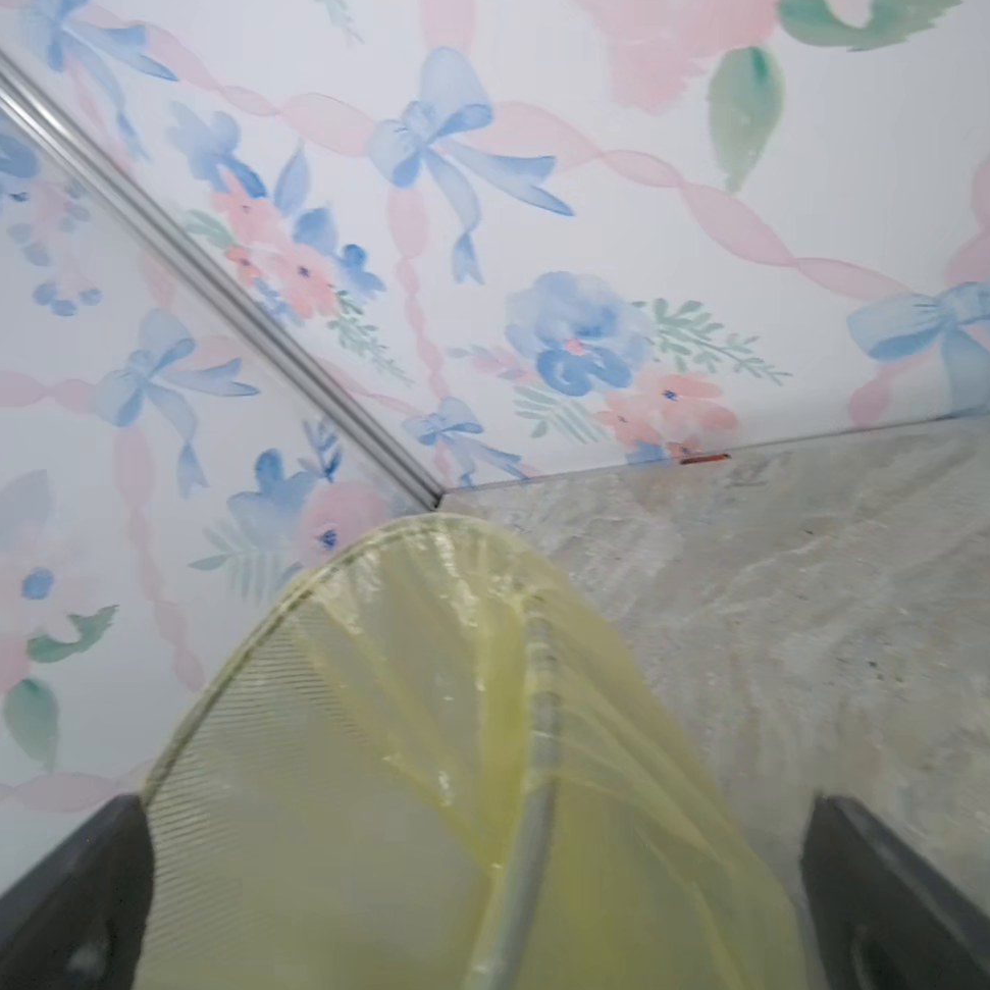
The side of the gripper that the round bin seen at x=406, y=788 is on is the left.
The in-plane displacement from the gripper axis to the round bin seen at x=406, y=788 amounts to 51 millimetres to the left and 240 millimetres down.
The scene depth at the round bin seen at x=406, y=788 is 379 millimetres.
